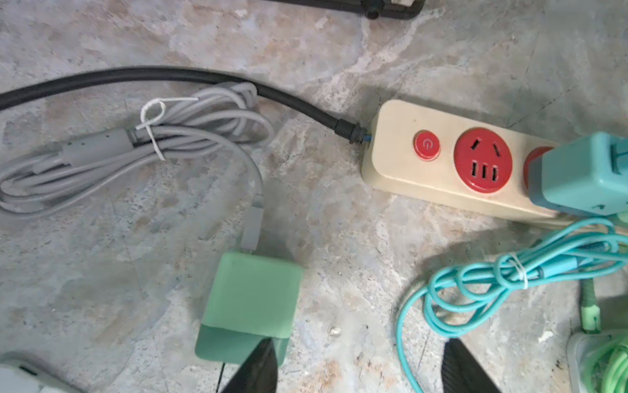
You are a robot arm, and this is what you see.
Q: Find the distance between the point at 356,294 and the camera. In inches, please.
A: ~7.6 inches
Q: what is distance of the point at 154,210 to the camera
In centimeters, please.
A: ~19.9 centimeters
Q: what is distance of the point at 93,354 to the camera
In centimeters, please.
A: ~18.7 centimeters
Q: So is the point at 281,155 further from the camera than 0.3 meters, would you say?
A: no
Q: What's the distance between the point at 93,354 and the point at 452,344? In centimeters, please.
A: ~18.3 centimeters
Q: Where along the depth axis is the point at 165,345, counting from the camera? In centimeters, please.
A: ~18.8 centimeters
